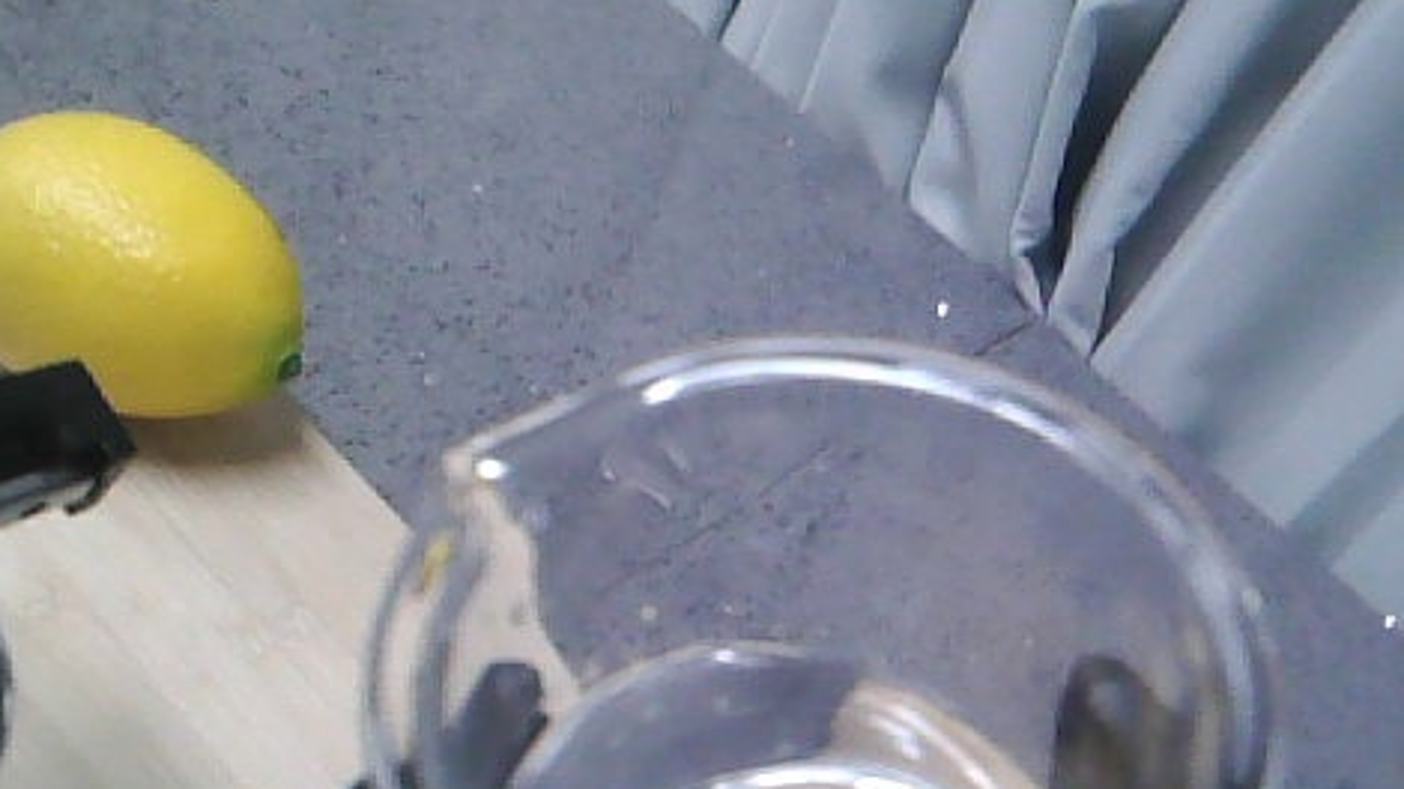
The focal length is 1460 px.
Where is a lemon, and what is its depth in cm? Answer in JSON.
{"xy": [85, 237], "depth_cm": 31.7}
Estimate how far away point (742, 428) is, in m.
0.108
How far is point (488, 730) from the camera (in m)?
0.099
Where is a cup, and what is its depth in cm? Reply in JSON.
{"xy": [817, 706], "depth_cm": 12.8}
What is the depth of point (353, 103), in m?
0.522
